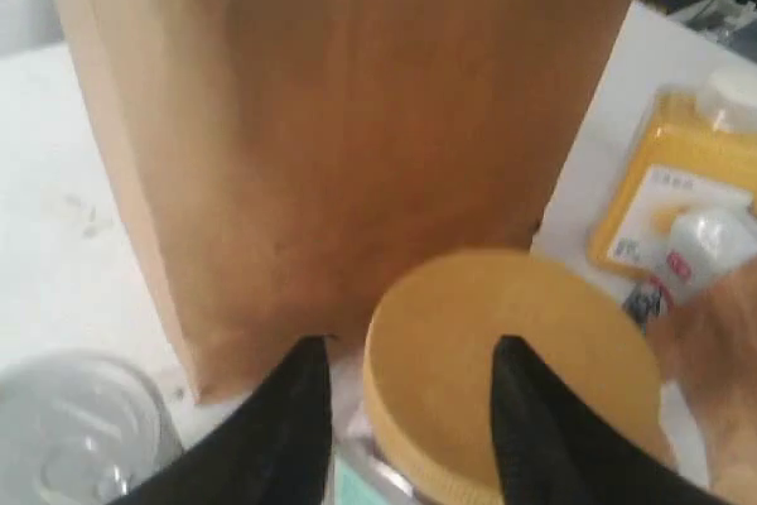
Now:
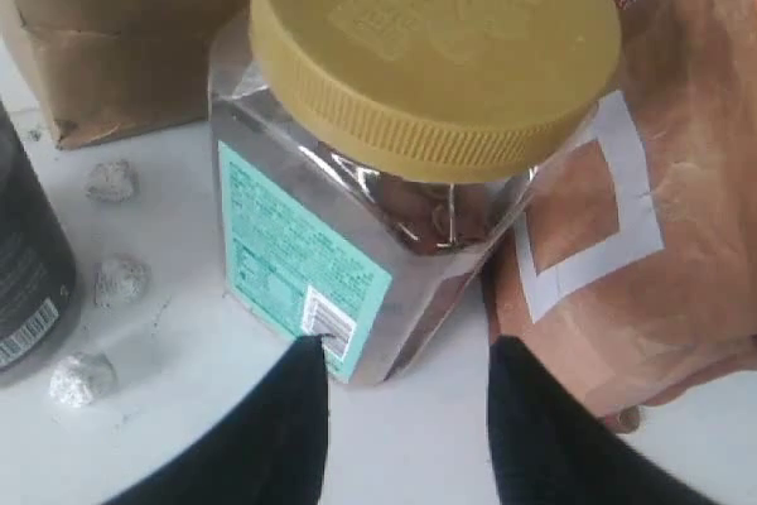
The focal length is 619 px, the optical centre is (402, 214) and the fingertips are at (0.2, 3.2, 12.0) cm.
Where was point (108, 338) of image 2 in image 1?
out of view
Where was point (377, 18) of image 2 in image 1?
[458, 398]
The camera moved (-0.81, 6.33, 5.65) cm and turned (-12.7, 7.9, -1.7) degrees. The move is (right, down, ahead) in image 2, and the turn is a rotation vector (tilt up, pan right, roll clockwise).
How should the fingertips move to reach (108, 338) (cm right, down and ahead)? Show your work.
Match in image 1: out of view, so can't triangulate
Depth ≈ 23.9 cm
Right of the camera ≈ -11.2 cm
Down from the camera ≈ 4.7 cm
From the fingertips = (right, down, depth) - fingertips = (-11.2, 4.7, 23.9) - (0.2, 3.2, 12.0) = (-11.4, 1.5, 11.9) cm
Between the fingers? no
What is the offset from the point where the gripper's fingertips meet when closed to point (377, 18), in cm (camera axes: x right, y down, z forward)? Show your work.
Match in image 1: (458, 398)
Lens distortion: small
With the camera's turn undone = (458, 398) rotated by (12.7, -7.9, 1.7) degrees = (368, 256)
Shift in y = 256 - 18 = 238 px
Pixels from centre = 256 - 214 = 42 px
Depth = (focal length · move down - pixels from centre · move ahead) / shift = (619 · 6.33 - 42 · 5.65) / 238 = (3918.27 - 237.3) / 238 = 3680.97 / 238 = 15.5 cm
Right of the camera = (x - centre x) · depth / focal length = (377 - 402) · 15.5 / 619 = -0.6 cm
Down from the camera = (y - centre y) · depth / focal length = (18 - 214) · 15.5 / 619 = -4.9 cm
From the fingertips = (right, down, depth) - fingertips = (-0.6, -4.9, 15.5) - (0.2, 3.2, 12.0) = (-0.8, -8.1, 3.5) cm
Between the fingers? no
